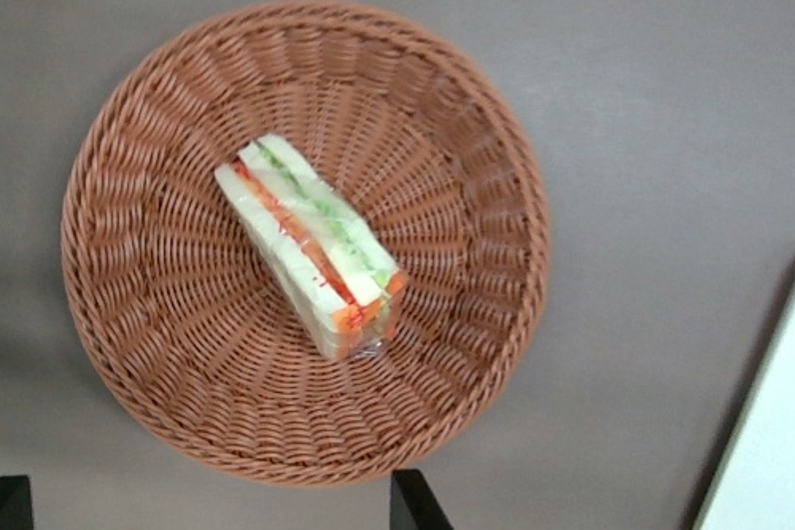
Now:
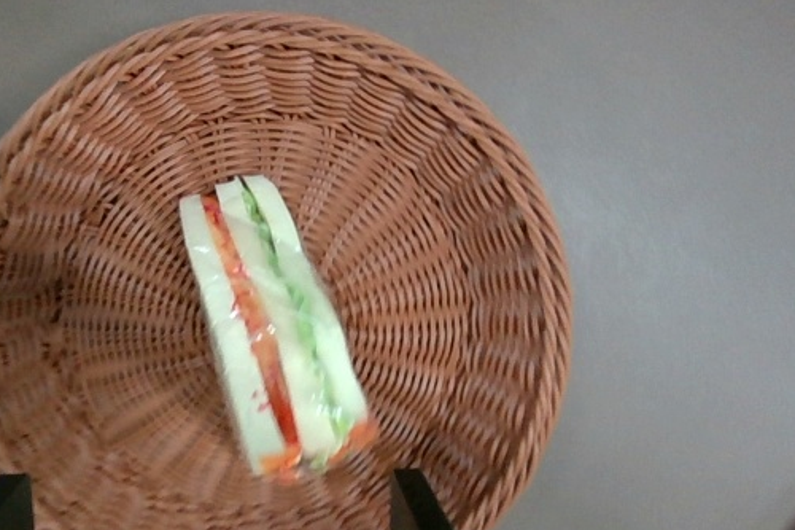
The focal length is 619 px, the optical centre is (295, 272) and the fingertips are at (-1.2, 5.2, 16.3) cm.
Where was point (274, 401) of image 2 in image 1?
[330, 279]
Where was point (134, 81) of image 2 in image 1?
[156, 91]
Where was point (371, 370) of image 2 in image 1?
[398, 257]
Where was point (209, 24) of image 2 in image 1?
[199, 31]
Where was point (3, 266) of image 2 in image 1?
[100, 259]
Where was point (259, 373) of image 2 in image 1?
[313, 264]
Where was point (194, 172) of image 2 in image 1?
[218, 148]
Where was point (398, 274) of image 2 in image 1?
[396, 178]
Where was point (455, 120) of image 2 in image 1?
[403, 44]
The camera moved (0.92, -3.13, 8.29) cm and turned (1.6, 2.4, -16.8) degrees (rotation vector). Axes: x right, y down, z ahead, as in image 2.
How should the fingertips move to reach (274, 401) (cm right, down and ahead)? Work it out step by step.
Same point in image 1: (330, 279)
Lens distortion: small
Without the rotation = (330, 279) rotated by (-1.6, -2.4, 16.8) degrees = (298, 302)
Parallax in y = 302 - 401 = -99 px
Pixels from centre = 302 - 272 = 30 px
Depth = (focal length × move down - pixels from centre × move ahead) / parallax = (619 × (-3.13) - 30 × 8.29) / (-99) = (-1937.47 - 248.7) / (-99) = -2186.17 / (-99) = 22.1 cm
Right of the camera = (x - centre x) × depth / focal length = (274 - 295) × 22.1 / 619 = -0.7 cm
Down from the camera = (y - centre y) × depth / focal length = (401 - 272) × 22.1 / 619 = 4.6 cm
From the fingertips = (right, down, depth) - fingertips = (-0.7, 4.6, 22.1) - (-1.2, 5.2, 16.3) = (0.5, -0.6, 5.8) cm
Between the fingers? no
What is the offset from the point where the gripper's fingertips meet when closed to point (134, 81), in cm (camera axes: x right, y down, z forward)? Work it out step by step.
Same point in image 1: (156, 91)
Lens distortion: small
Without the rotation = (156, 91) rotated by (-1.6, -2.4, 16.8) degrees = (186, 72)
Parallax in x = 186 - 134 = 52 px
Pixels from centre = 186 - 295 = -109 px
Depth = (focal length × move right - pixels from centre × move ahead) / parallax = (619 × 0.92 - (-109) × 8.29) / 52 = (569.48 - (-903.61)) / 52 = 1473.09 / 52 = 28.3 cm
Right of the camera = (x - centre x) × depth / focal length = (134 - 295) × 28.3 / 619 = -7.4 cm
Down from the camera = (y - centre y) × depth / focal length = (81 - 272) × 28.3 / 619 = -8.7 cm
From the fingertips = (right, down, depth) - fingertips = (-7.4, -8.7, 28.3) - (-1.2, 5.2, 16.3) = (-6.2, -13.9, 12.0) cm
Between the fingers? no
